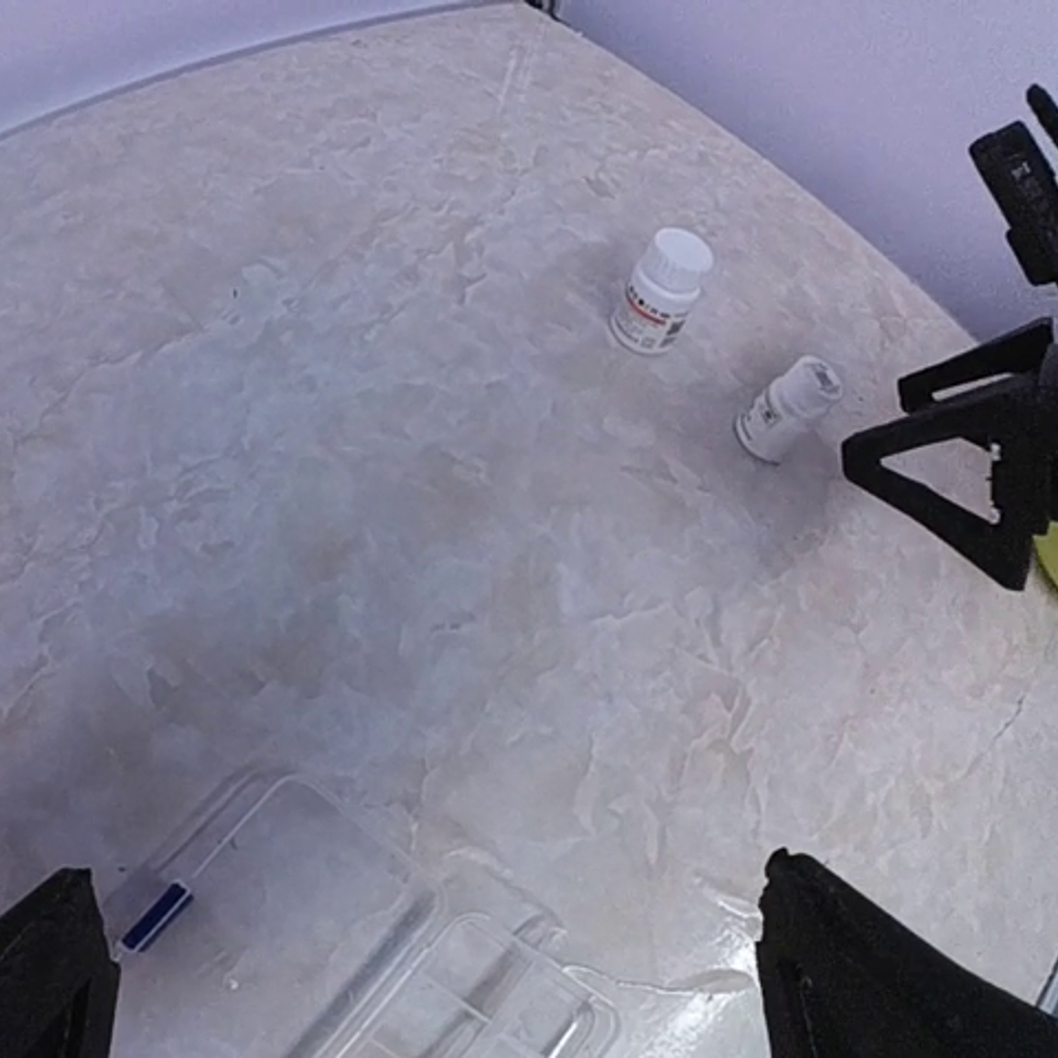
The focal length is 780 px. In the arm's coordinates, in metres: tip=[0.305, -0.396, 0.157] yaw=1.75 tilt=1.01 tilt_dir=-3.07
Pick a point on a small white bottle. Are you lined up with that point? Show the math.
Small white bottle: pixel (805, 391)
Spot straight below the gripper: (351, 936)
Gap right in the picture ≈ 0.186 m
Gap up in the picture ≈ 0.203 m
Picture right, in the arm's axes = (cos(yaw), sin(yaw)) = (cos(1.75), sin(1.75)) = (-0.178, 0.984)
Picture up, in the arm's axes = (-sin(yaw), cos(yaw)) = (-0.984, -0.178)
Move = gap right × picture right + gap up × picture up = 0.186 × (-0.178, 0.984) + 0.203 × (-0.984, -0.178) = (-0.233, 0.147) m
Target = tip + move = (0.305, -0.396) + (-0.233, 0.147) = (0.072, -0.249) m
Distance to move = √((-0.233)² + 0.147²) = 0.275 m
Lined up (within 0.02 m)? 0.275 ≥ 0.02, so no
